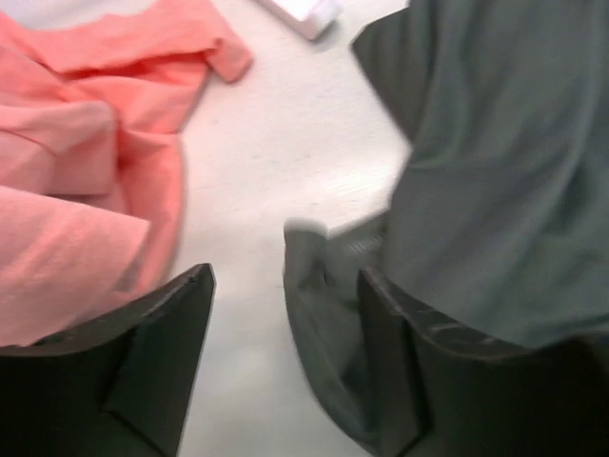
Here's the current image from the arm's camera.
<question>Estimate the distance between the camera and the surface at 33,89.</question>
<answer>Approx. 26.2 centimetres.</answer>
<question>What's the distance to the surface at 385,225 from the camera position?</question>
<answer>Approx. 24.5 centimetres.</answer>
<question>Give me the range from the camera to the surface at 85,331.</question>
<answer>Approx. 8.3 centimetres.</answer>
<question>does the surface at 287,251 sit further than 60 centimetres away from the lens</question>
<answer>Nope.</answer>
